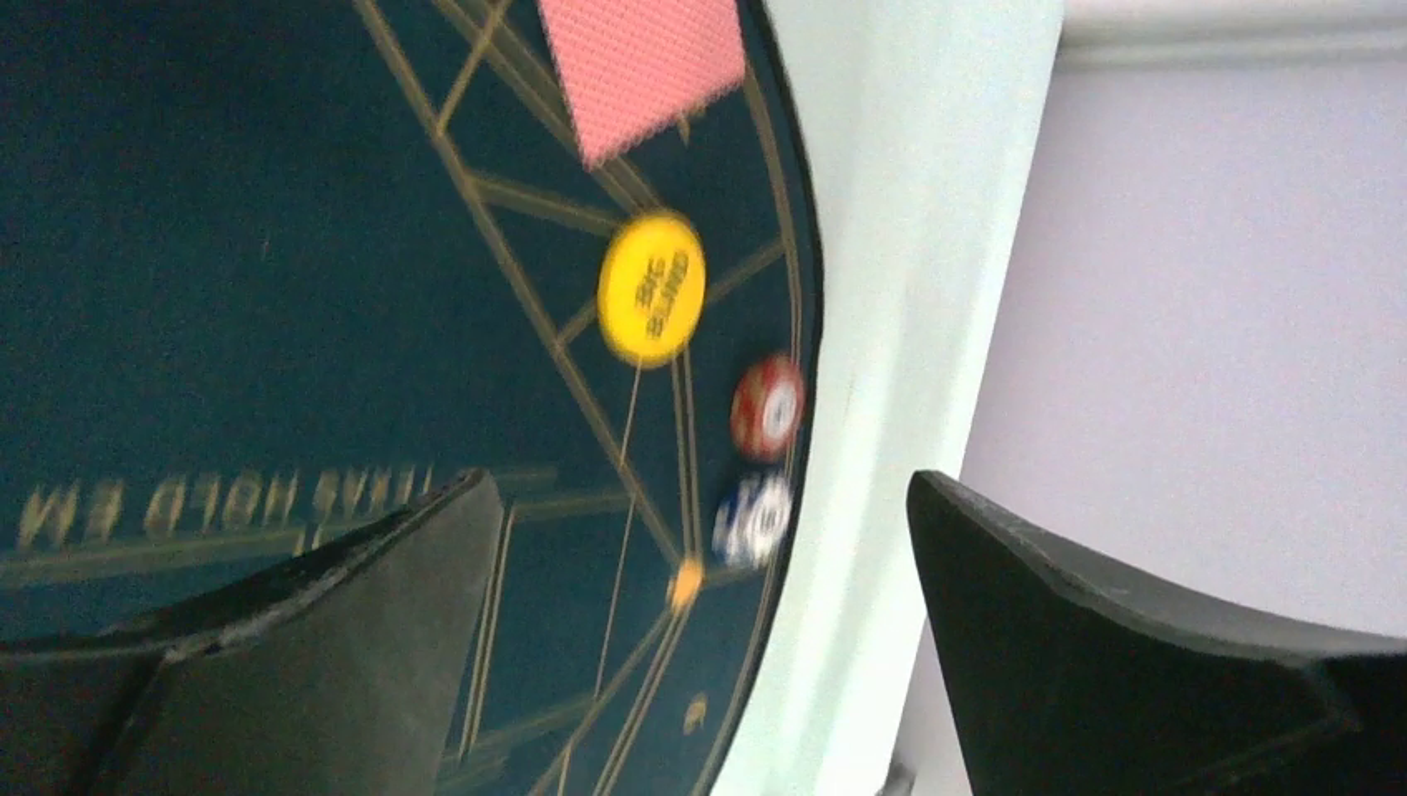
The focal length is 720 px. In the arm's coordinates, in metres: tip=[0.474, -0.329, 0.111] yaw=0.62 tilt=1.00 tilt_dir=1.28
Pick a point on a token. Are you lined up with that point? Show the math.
Token: at (652, 269)
Where the gripper would land, going straight down: (442, 392)
Gap right in the picture ≈ 0.082 m
Gap up in the picture ≈ 0.026 m
Picture right, in the arm's axes = (cos(yaw), sin(yaw)) = (cos(0.62), sin(0.62)) = (0.814, 0.581)
Picture up, in the arm's axes = (-sin(yaw), cos(yaw)) = (-0.581, 0.814)
Move = gap right * picture right + gap up * picture up = 0.082 * (0.814, 0.581) + 0.026 * (-0.581, 0.814) = (0.052, 0.069) m
New position = tip + move = (0.474, -0.329) + (0.052, 0.069) = (0.526, -0.260) m
Distance to move = sqrt(0.052^2 + 0.069^2) = 0.086 m
Lined up (within 0.02 m)? 0.086 >= 0.02, so no
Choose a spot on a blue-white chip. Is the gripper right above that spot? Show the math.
Blue-white chip: at (749, 521)
Where the gripper would land, going straight down: (442, 392)
Gap right in the picture ≈ 0.135 m
Gap up in the picture ≈ -0.096 m
Picture right, in the arm's axes = (cos(yaw), sin(yaw)) = (cos(0.62), sin(0.62)) = (0.814, 0.581)
Picture up, in the arm's axes = (-sin(yaw), cos(yaw)) = (-0.581, 0.814)
Move = gap right * picture right + gap up * picture up = 0.135 * (0.814, 0.581) + (-0.096) * (-0.581, 0.814) = (0.166, 0.000) m
New position = tip + move = (0.474, -0.329) + (0.166, 0.000) = (0.640, -0.329) m
Distance to move = sqrt(0.166^2 + 0.000^2) = 0.166 m
Lined up (within 0.02 m)? 0.166 >= 0.02, so no
